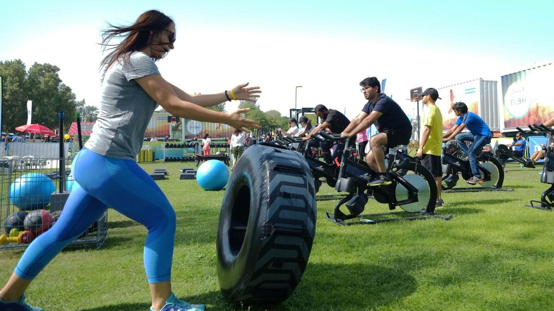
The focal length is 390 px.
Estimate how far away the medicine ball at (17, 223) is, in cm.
463.3
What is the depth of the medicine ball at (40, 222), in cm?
444.1
